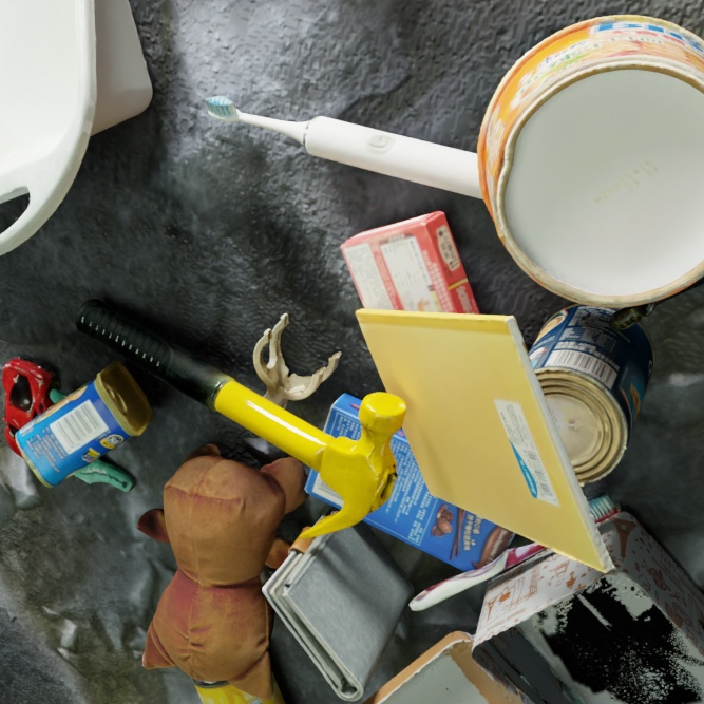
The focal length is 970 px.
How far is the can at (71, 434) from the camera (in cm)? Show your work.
Edge pixels: (35, 476), (149, 404)
Real span across the view ≈ 10.7 cm
Span in pixels = √((149 - 35)² + (476 - 404)²) = 135 px
Depth = focal length · real span / span in pixels = 970 · 10.7 / 135 = 76.9 cm
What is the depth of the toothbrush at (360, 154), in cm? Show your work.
Edge pixels: (206, 107), (479, 175)
Real span across the view ≈ 18.3 cm
Span in pixels = √((479 - 206)² + (175 - 107)²) = 281 px
Depth = focal length · real span / span in pixels = 970 · 18.3 / 281 = 63.2 cm
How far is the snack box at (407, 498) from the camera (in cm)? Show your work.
Edge pixels: (309, 471), (489, 562)
Real span across the view ≈ 14.9 cm
Span in pixels = √((489 - 309)² + (562 - 471)²) = 202 px
Depth = focal length · real span / span in pixels = 970 · 14.9 / 202 = 71.5 cm
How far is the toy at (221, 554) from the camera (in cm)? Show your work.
Edge pixels: (229, 459), (193, 680)
Real span across the view ≈ 18.0 cm
Span in pixels = √((229 - 193)² + (680 - 459)²) = 224 px
Depth = focal length · real span / span in pixels = 970 · 18.0 / 224 = 77.9 cm
